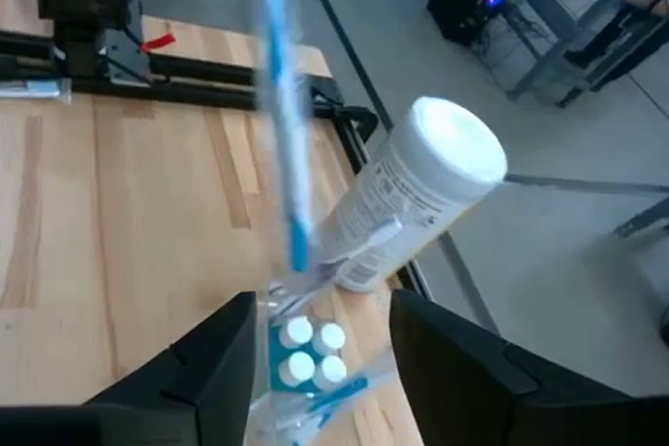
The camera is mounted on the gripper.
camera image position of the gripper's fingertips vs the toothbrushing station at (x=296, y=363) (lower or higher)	Higher.
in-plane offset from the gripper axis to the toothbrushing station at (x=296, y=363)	0.7 cm to the left, then 15.5 cm down.
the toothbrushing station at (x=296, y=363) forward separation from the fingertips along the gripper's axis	19.2 cm.
